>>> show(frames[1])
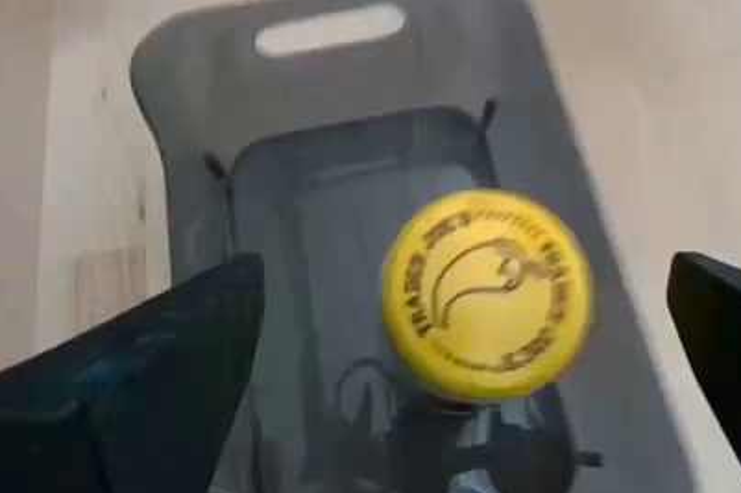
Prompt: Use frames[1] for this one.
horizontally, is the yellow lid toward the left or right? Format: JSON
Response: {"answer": "right"}

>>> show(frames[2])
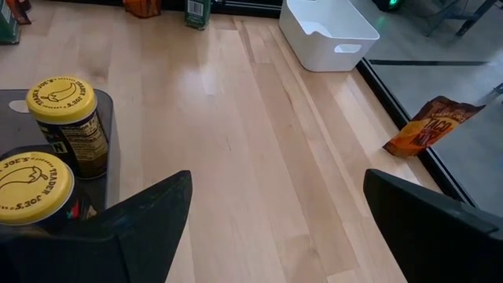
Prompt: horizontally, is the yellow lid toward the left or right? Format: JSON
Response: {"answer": "left"}

